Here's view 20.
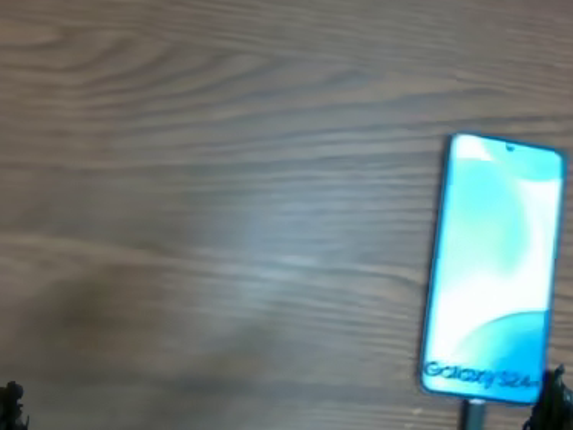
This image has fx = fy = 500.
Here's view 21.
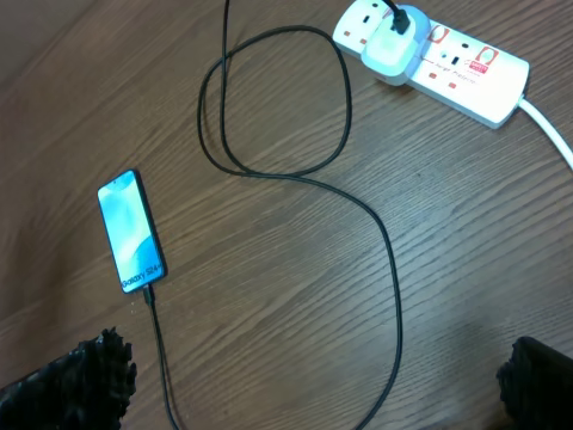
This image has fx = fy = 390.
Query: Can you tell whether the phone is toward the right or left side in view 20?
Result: Right.
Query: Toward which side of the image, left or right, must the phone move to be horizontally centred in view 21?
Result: Right.
